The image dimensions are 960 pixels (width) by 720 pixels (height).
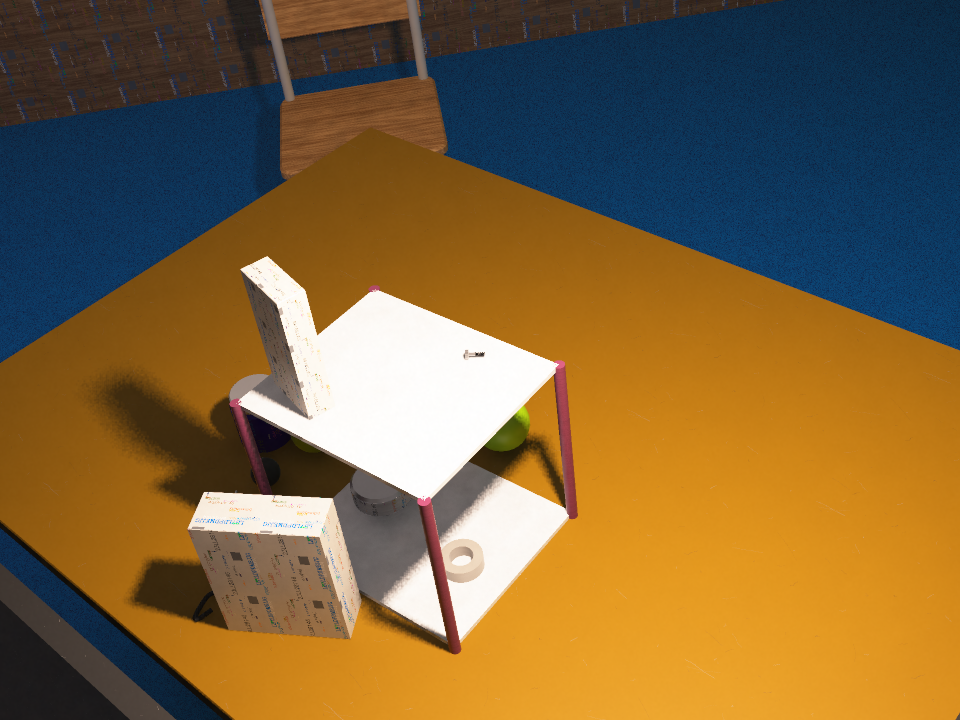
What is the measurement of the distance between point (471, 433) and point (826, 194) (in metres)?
2.448

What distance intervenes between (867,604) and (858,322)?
0.539 m

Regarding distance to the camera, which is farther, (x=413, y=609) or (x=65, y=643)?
(x=413, y=609)

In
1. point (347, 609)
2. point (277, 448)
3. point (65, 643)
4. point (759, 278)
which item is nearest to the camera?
point (65, 643)

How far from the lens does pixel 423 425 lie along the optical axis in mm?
1372

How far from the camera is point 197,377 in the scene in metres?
1.910

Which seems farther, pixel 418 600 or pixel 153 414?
pixel 153 414

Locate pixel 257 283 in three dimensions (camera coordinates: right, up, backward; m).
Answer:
(-0.247, 0.085, -1.316)

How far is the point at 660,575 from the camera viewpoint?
151.2 cm

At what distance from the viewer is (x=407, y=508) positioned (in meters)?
1.637

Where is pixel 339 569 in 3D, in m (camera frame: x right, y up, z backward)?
(-0.171, -0.254, -1.438)

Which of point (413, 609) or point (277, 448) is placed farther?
point (277, 448)

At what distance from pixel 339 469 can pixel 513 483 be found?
0.260 meters

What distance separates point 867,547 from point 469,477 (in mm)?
538

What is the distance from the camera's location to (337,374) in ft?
4.779

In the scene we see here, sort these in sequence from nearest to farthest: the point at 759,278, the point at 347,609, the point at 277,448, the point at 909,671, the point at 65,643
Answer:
the point at 65,643, the point at 909,671, the point at 347,609, the point at 277,448, the point at 759,278

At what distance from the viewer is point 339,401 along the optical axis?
1419 millimetres

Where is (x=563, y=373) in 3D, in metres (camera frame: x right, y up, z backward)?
(0.101, -0.016, -1.427)

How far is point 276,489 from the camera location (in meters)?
1.702

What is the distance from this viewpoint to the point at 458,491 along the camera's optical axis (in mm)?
1651

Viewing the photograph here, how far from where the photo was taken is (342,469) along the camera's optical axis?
171.8cm

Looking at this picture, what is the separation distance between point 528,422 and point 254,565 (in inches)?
18.05

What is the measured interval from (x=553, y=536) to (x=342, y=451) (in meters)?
0.365
